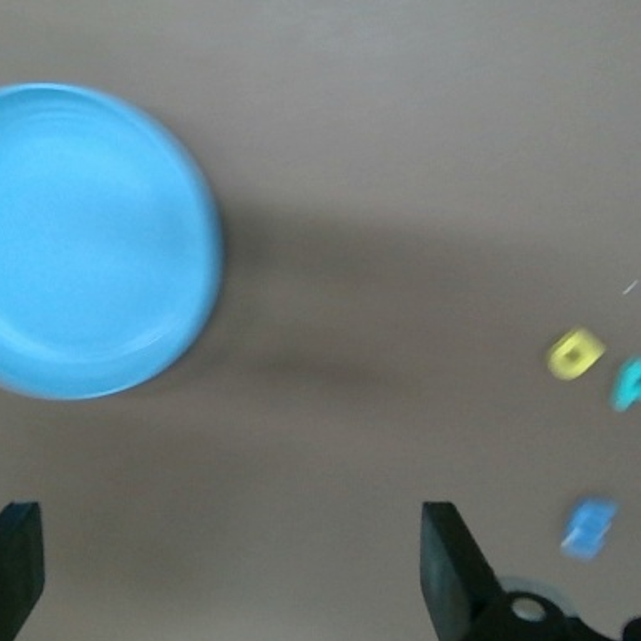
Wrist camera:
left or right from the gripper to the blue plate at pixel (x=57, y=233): left
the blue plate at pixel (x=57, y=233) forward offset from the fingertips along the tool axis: 250 millimeters
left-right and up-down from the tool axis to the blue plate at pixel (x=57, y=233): 128 millimeters to the left / 66 millimeters up
